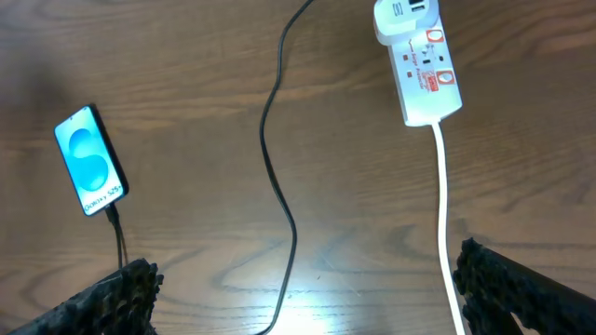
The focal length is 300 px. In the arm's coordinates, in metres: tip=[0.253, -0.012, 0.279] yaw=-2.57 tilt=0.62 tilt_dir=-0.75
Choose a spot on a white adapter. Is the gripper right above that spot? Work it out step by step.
White adapter: pixel (408, 24)
Where the gripper would land: (336, 233)
Gap right in the image: about 0.088 m
Gap up in the image: about 0.233 m
Image right, in the arm's axes = (cos(yaw), sin(yaw)) = (cos(-2.57), sin(-2.57)) = (-0.841, -0.541)
Image up, in the arm's axes = (-sin(yaw), cos(yaw)) = (0.541, -0.841)
Move = gap right * image right + gap up * image up = 0.088 * (-0.841, -0.541) + 0.233 * (0.541, -0.841) = (0.052, -0.244) m
New position = tip + move = (0.253, -0.012) + (0.052, -0.244) = (0.305, -0.256) m
Distance to move = sqrt(0.052^2 + (-0.244)^2) = 0.249 m
Lined up (within 0.02 m)? 0.249 >= 0.02, so no
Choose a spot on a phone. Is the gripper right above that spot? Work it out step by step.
Phone: pixel (100, 184)
Where the gripper would land: (336, 233)
Gap right in the image: about -0.337 m
Gap up in the image: about 0.064 m
Image right, in the arm's axes = (cos(yaw), sin(yaw)) = (cos(-2.57), sin(-2.57)) = (-0.841, -0.541)
Image up, in the arm's axes = (-sin(yaw), cos(yaw)) = (0.541, -0.841)
Move = gap right * image right + gap up * image up = -0.337 * (-0.841, -0.541) + 0.064 * (0.541, -0.841) = (0.318, 0.128) m
New position = tip + move = (0.253, -0.012) + (0.318, 0.128) = (0.571, 0.116) m
Distance to move = sqrt(0.318^2 + 0.128^2) = 0.343 m
Lined up (within 0.02 m)? 0.343 >= 0.02, so no
